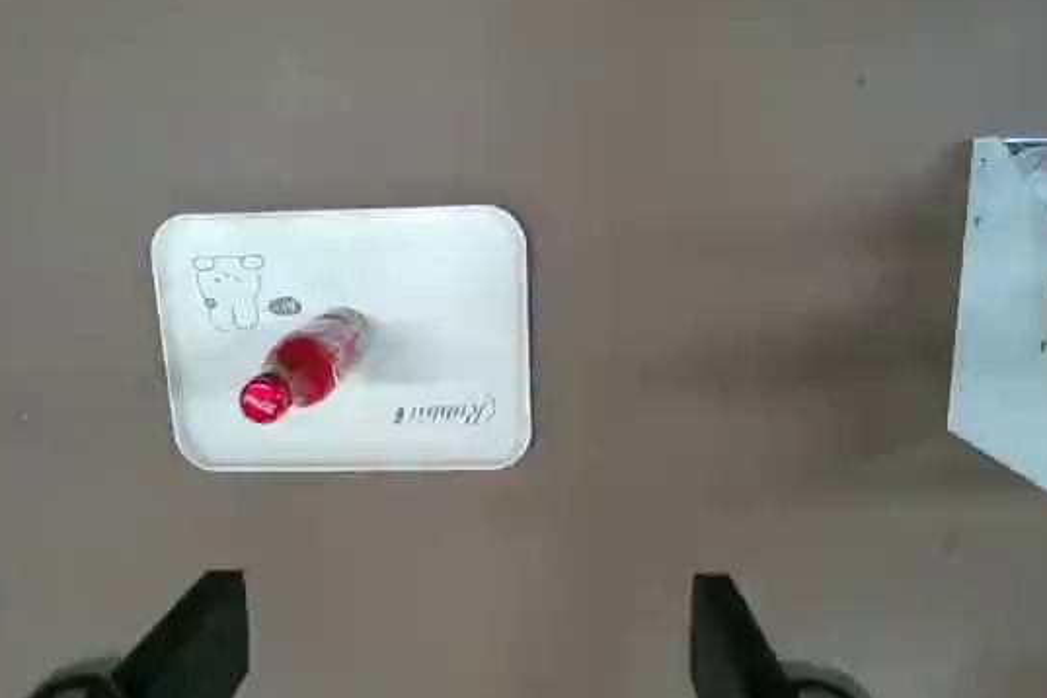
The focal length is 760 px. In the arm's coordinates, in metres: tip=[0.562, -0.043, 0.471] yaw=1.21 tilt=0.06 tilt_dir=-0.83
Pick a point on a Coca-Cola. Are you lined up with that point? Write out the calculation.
Coca-Cola: pixel (301, 369)
Going straight down, the gripper lands at: (530, 297)
Offset right in the picture ≈ -0.146 m
Offset up in the picture ≈ -0.029 m
Picture right, in the arm's axes = (cos(yaw), sin(yaw)) = (cos(1.21), sin(1.21)) = (0.353, 0.936)
Picture up, in the arm's axes = (-sin(yaw), cos(yaw)) = (-0.936, 0.353)
Move = offset right · picture right + offset up · picture up = -0.146 · (0.353, 0.936) + (-0.029) · (-0.936, 0.353) = (-0.024, -0.147) m
New position = tip + move = (0.562, -0.043) + (-0.024, -0.147) = (0.538, -0.190) m
Distance to move = √((-0.024)² + (-0.147)²) = 0.149 m
Lined up (within 0.02 m)? 0.149 ≥ 0.02, so no
